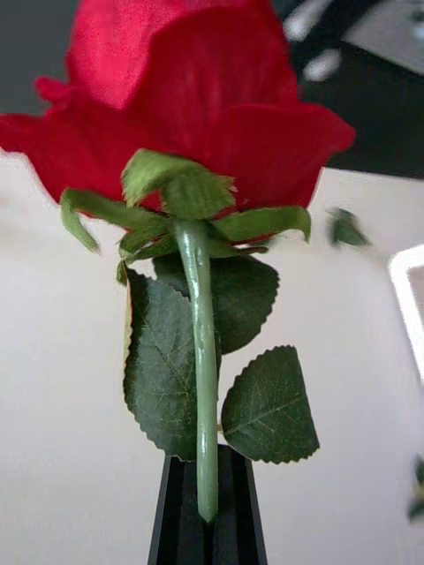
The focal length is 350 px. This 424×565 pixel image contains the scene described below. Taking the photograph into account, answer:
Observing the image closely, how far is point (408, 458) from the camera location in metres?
0.540

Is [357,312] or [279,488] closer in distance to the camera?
[279,488]

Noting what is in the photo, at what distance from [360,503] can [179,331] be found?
52.8 centimetres

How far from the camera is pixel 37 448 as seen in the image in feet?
1.032

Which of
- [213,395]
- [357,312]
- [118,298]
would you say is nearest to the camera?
[213,395]

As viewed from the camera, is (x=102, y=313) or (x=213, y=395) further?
(x=102, y=313)

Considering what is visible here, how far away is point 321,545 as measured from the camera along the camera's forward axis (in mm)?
427

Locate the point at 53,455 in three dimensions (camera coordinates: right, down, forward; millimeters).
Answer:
(-146, 161, 319)

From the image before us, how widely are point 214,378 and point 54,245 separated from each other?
0.335 m

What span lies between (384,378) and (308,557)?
28.2cm

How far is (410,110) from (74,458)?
116.78 inches

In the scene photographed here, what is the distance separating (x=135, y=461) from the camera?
13.81 inches

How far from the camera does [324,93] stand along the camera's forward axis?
6.579 feet

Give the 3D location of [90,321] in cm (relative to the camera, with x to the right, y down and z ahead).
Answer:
(-12.6, 4.1, 36.6)

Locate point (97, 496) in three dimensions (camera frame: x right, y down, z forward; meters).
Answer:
(-0.107, 0.204, 0.327)

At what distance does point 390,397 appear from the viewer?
1.825 ft

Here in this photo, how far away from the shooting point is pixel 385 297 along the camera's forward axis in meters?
0.615

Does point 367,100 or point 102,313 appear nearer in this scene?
point 102,313

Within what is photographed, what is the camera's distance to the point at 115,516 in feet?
1.081

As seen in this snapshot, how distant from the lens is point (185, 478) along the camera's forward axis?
0.285 feet

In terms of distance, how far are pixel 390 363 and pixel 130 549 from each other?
1.544 ft

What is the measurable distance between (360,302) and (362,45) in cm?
239.7

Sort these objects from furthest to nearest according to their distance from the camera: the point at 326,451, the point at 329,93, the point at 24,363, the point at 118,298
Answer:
the point at 329,93, the point at 326,451, the point at 118,298, the point at 24,363
